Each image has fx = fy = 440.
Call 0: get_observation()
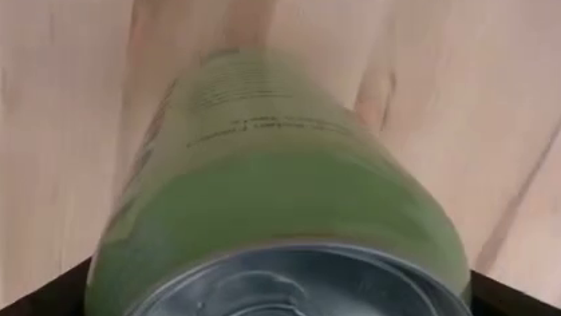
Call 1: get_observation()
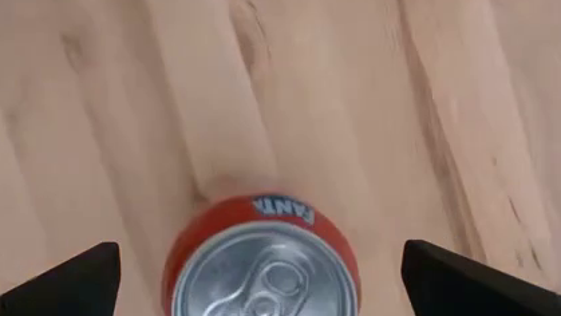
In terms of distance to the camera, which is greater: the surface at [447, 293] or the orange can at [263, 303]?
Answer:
the orange can at [263, 303]
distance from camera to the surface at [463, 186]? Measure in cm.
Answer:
25.6 cm
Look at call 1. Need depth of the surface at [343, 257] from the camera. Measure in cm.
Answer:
12.2 cm
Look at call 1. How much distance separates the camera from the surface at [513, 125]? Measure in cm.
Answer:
25.8 cm
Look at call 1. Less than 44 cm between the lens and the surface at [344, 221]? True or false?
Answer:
true
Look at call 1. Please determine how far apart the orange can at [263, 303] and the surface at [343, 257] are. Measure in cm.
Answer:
2.6 cm
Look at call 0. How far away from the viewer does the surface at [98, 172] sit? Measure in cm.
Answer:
17.2 cm
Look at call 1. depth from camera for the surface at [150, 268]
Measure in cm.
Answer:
23.5 cm
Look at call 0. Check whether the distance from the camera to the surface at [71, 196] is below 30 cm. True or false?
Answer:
true
